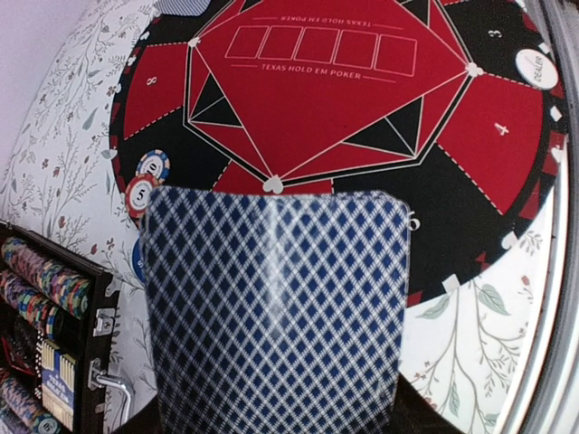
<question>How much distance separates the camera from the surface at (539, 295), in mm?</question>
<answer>approximately 176 mm</answer>
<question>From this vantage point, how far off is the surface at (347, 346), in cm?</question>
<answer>approximately 6.3 cm</answer>
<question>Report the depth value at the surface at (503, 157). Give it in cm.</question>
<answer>approximately 20.2 cm</answer>
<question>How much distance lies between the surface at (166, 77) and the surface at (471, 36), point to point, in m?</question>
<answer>approximately 0.318 m</answer>
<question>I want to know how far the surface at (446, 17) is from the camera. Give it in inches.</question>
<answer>approximately 9.4 in</answer>
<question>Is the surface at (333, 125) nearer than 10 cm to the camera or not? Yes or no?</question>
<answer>no</answer>
